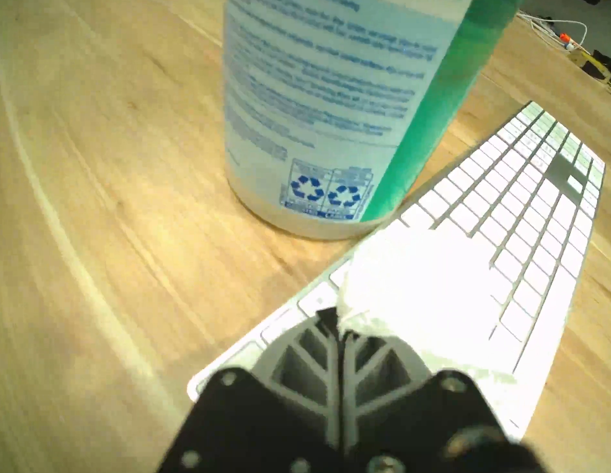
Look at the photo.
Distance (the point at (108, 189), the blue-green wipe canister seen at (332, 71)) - 0.130 m.
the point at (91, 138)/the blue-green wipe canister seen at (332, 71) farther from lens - The point at (91, 138).
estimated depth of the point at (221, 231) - 0.153 m.
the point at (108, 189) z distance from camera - 0.156 m.
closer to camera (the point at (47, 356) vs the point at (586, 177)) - The point at (47, 356).
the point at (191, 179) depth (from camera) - 0.168 m.
